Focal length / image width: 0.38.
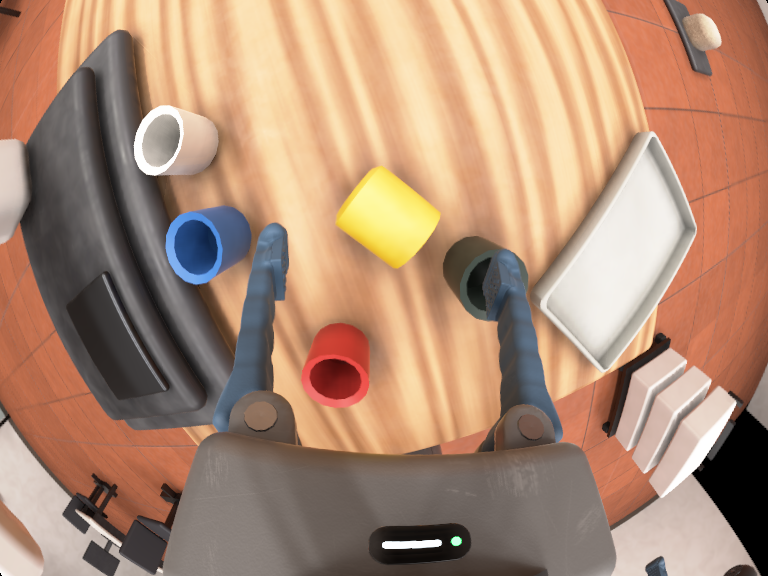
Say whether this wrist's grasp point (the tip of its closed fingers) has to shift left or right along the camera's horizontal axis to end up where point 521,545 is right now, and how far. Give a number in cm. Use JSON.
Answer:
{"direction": "right", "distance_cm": 2.3}

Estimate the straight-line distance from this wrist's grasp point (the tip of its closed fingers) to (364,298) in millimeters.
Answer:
165

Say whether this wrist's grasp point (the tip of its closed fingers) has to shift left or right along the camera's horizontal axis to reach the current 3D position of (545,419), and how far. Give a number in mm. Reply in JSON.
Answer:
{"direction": "right", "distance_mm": 46}

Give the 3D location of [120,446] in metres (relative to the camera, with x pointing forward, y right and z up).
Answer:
(1.609, -2.498, -1.502)

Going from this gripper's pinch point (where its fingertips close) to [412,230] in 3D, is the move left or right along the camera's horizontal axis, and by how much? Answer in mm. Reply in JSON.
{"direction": "right", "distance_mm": 20}

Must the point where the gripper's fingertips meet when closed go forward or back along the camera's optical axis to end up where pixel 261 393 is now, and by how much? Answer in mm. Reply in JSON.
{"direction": "back", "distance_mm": 104}

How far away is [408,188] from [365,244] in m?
0.06

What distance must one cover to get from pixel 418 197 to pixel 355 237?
68mm

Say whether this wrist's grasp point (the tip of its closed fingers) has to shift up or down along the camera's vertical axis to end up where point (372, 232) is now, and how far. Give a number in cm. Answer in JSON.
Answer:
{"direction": "up", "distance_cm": 2.8}

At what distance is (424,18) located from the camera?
0.22 meters

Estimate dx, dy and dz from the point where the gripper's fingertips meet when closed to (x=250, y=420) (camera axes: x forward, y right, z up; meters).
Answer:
(-0.112, -0.038, -0.054)

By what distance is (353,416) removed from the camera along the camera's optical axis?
397 millimetres

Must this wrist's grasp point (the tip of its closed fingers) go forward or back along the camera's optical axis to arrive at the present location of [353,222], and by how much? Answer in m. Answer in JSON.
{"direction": "forward", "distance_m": 0.065}

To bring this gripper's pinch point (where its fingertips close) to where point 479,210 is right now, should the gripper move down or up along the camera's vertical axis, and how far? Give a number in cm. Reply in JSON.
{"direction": "up", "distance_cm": 6.7}

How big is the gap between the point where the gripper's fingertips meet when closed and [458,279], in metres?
0.11

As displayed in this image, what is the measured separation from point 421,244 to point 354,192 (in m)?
0.07

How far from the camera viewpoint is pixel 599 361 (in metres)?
0.37

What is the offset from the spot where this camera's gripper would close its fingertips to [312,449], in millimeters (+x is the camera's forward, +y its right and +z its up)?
(-122, -19, -54)

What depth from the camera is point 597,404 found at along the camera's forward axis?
1.50 metres

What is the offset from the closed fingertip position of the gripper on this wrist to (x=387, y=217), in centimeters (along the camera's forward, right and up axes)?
(5.9, -0.1, 3.9)
